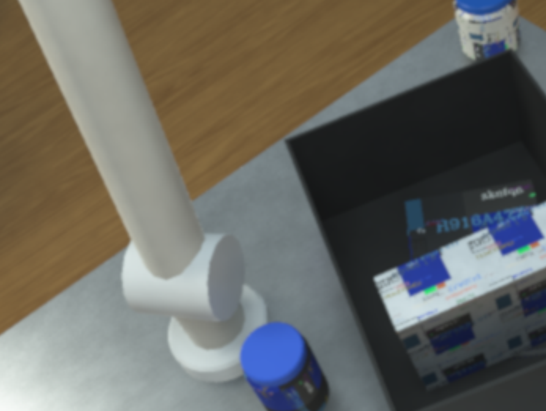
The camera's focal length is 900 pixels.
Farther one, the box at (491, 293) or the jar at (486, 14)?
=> jar
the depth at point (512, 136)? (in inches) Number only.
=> 47.4
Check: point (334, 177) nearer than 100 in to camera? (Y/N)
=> Y
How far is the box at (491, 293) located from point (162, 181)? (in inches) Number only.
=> 13.7
